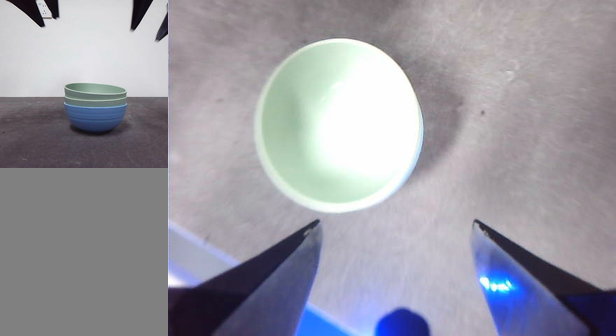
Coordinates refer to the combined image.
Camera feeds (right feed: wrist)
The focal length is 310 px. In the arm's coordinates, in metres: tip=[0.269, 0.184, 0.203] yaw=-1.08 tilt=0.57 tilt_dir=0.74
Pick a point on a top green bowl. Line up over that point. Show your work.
Top green bowl: pixel (337, 125)
Spot straight below the gripper: (424, 225)
Error right in the picture ≈ -0.091 m
Error up in the picture ≈ 0.104 m
Picture right, in the arm's axes = (cos(yaw), sin(yaw)) = (cos(-1.08), sin(-1.08)) = (0.471, -0.882)
Picture up, in the arm's axes = (-sin(yaw), cos(yaw)) = (0.882, 0.471)
Move = error right × picture right + error up × picture up = -0.091 × (0.471, -0.882) + 0.104 × (0.882, 0.471) = (0.049, 0.129) m
New position = tip + move = (0.269, 0.184) + (0.049, 0.129) = (0.318, 0.313) m
Length of the move = √(0.049² + 0.129²) = 0.138 m
Lined up already (within 0.02 m)? 0.138 ≥ 0.02, so no
